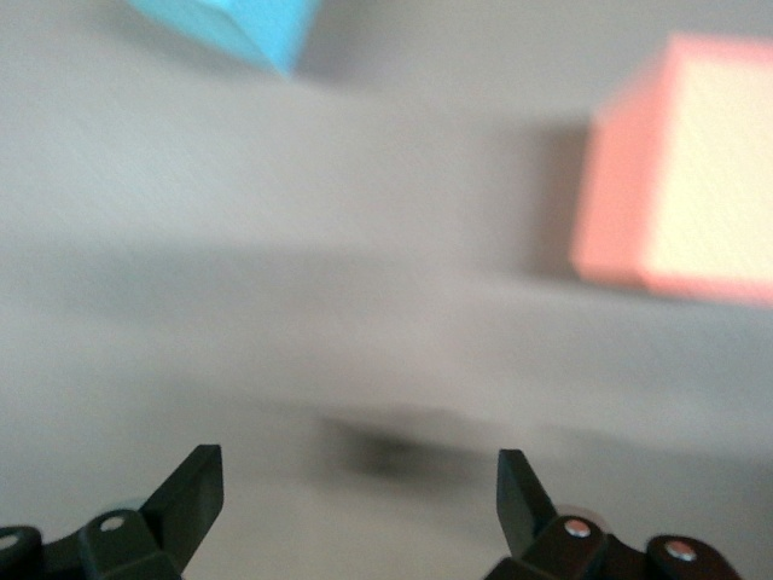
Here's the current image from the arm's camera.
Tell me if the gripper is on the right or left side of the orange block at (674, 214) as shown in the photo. left
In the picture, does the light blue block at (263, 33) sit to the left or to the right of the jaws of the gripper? left
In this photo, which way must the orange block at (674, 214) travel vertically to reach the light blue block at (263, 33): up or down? up
